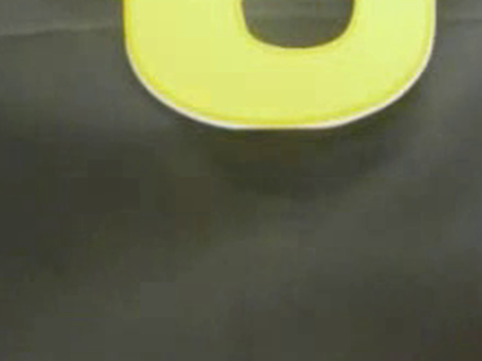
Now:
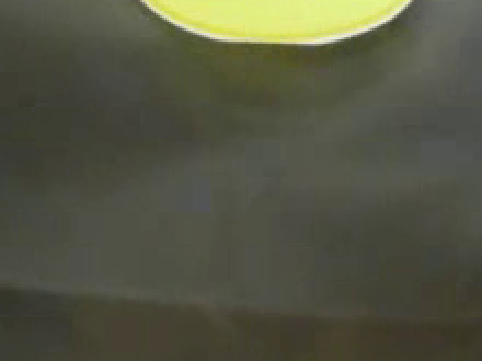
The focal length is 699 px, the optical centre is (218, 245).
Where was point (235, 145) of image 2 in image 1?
[244, 235]
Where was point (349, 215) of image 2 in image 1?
[364, 300]
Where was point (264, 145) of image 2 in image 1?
[273, 234]
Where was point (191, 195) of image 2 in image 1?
[205, 286]
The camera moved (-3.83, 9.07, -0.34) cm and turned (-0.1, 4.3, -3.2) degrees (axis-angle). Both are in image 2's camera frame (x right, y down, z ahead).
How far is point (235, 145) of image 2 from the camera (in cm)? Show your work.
Same point in image 1: (244, 235)
Lens distortion: too large to triangulate
Estimated depth ≈ 62.1 cm
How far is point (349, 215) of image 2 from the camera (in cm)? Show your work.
Same point in image 1: (364, 300)
Lens distortion: too large to triangulate
Estimated depth ≈ 62.1 cm
